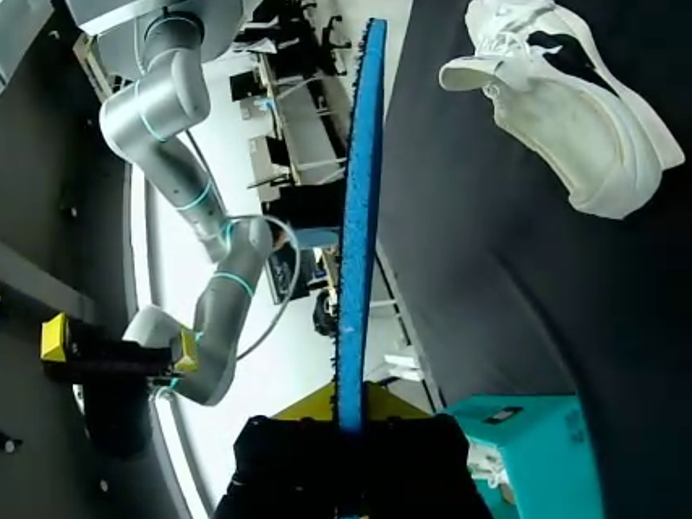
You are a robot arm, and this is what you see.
A straight line from pixel (299, 312) to the white shoe at (568, 124) would be 320.1 centimetres long.
A straight line from pixel (431, 229) to the insole at (357, 260) would be 65.1 centimetres long.
A straight line from pixel (430, 336) to pixel (75, 279) would be 348.0 centimetres long.
